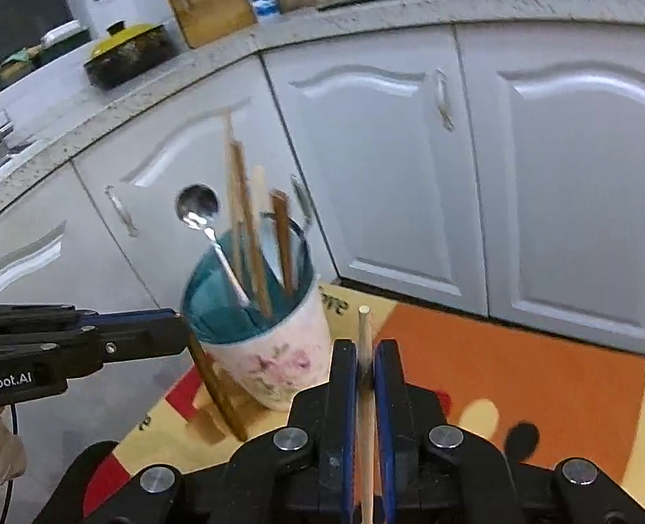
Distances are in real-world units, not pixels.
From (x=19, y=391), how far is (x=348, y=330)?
0.346 meters

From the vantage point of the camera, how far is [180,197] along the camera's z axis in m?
0.371

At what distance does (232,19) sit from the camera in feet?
3.409

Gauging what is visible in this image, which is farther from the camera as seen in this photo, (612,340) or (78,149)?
(612,340)

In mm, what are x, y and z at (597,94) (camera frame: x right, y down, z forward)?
(391, -238, 488)

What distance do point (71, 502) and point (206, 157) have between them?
664 mm

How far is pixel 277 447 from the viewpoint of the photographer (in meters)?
0.077

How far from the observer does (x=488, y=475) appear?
0.223ft

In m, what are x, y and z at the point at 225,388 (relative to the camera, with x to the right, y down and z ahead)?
(-0.101, 0.131, 0.425)

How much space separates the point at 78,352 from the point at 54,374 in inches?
0.65

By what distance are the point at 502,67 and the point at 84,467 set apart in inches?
30.60

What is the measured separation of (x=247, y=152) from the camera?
2.949 ft

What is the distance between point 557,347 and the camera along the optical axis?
1.100 ft

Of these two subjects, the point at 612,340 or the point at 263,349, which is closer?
the point at 263,349

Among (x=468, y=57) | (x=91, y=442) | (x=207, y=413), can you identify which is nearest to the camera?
(x=207, y=413)

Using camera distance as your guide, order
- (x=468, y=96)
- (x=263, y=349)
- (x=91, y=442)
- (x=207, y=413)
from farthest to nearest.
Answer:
(x=91, y=442) → (x=468, y=96) → (x=207, y=413) → (x=263, y=349)

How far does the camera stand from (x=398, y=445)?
78mm

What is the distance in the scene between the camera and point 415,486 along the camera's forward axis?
0.070 meters

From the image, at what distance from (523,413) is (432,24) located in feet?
1.867

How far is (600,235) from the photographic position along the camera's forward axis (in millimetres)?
628

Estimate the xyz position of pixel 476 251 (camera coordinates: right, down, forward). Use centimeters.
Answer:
(31.8, -2.1, 84.8)

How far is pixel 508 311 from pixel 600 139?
480mm
